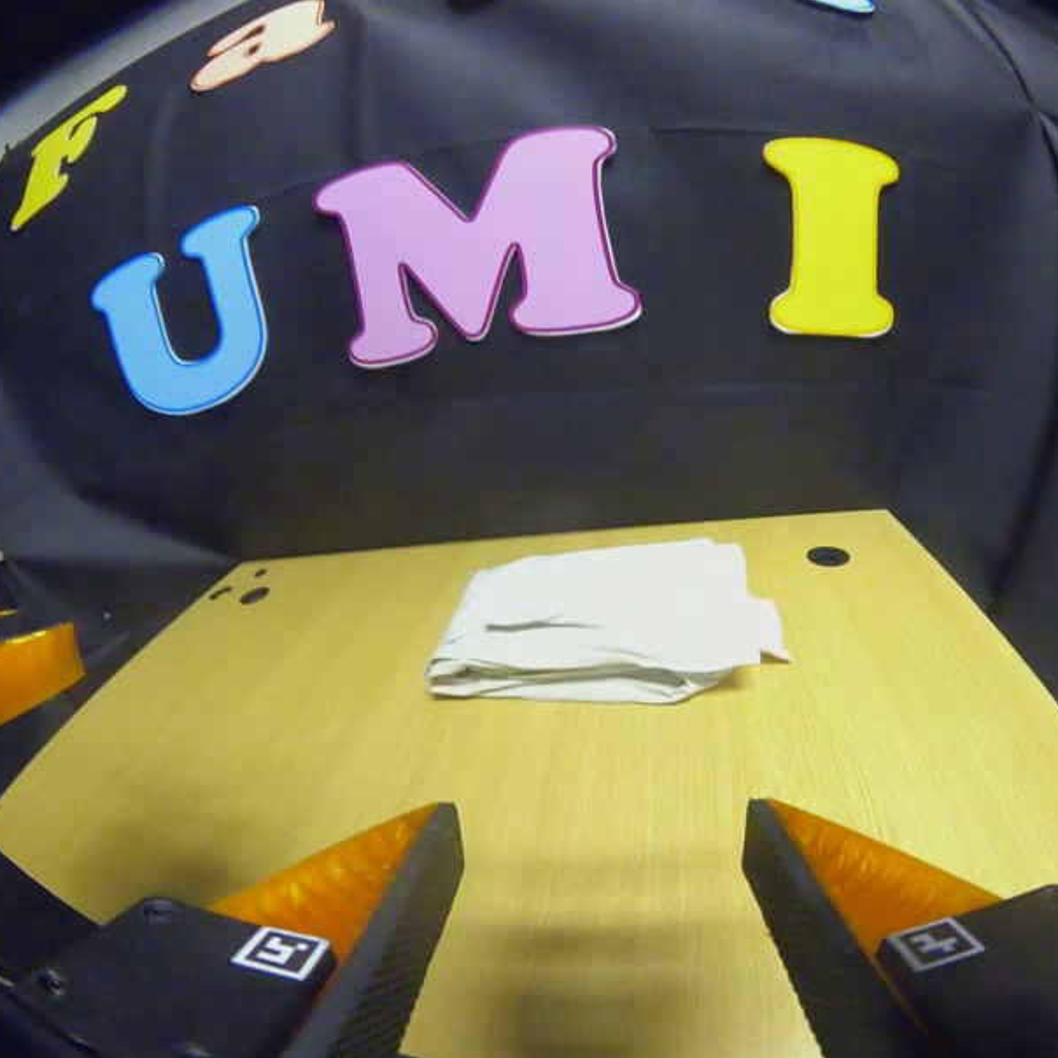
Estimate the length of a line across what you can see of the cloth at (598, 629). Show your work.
Physical size ≈ 34.5 cm
Opposite edges: (439, 646), (777, 611)
Apparent size = √((777 - 439)² + (646 - 611)²) = 340 px
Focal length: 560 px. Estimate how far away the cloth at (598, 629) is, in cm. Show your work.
Distance from the camera = focal length × physical size / apparent size = 560 × 34.5 / 340 = 56.8 cm
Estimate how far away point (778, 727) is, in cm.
43.1
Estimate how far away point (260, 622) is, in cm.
69.2
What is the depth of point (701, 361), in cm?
64.5
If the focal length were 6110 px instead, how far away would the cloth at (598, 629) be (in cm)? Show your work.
Distance from the camera = focal length × physical size / apparent size = 6110 × 34.5 / 340 = 620.0 cm
